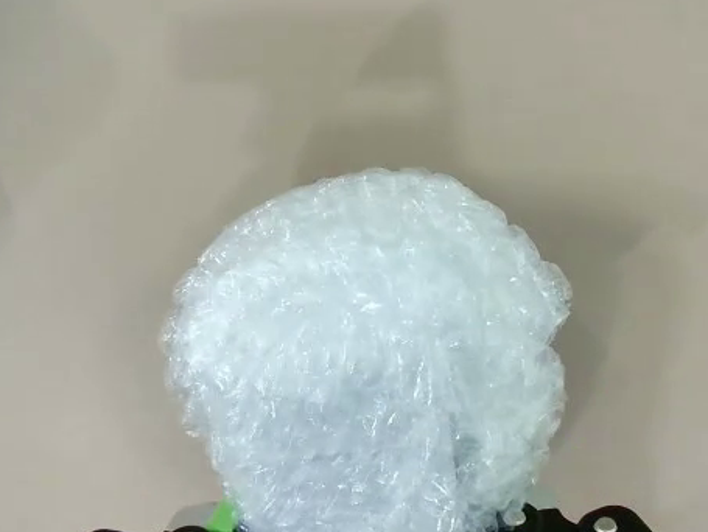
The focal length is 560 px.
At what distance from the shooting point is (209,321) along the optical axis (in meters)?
0.108

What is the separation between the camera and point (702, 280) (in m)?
0.179

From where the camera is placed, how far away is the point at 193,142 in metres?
0.169

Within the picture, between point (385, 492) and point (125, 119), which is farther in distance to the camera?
point (125, 119)

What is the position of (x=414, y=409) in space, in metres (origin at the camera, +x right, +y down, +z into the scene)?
(0.011, 0.025, 0.097)

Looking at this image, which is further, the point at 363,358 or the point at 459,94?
the point at 459,94

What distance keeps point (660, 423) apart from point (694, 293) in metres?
0.057

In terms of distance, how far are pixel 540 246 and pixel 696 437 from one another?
0.117 metres

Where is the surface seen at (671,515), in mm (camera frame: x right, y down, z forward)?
(147, 114, 216)

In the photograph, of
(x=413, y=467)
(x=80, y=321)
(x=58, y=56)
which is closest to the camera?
(x=413, y=467)

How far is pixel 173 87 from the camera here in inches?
6.43

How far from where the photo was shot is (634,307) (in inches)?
7.20

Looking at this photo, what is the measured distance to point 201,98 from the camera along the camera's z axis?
0.164 metres

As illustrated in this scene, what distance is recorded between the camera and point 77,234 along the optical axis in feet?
0.588

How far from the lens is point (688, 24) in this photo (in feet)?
0.493

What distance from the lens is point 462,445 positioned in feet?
0.324

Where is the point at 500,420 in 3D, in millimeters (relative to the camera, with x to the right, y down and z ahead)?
(27, 29, 101)

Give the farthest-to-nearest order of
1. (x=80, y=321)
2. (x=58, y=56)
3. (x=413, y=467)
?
(x=80, y=321) → (x=58, y=56) → (x=413, y=467)

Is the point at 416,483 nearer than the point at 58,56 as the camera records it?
Yes

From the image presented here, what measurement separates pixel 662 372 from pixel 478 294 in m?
0.133

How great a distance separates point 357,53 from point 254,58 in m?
0.030

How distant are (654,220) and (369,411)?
0.427ft

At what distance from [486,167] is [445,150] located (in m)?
0.014
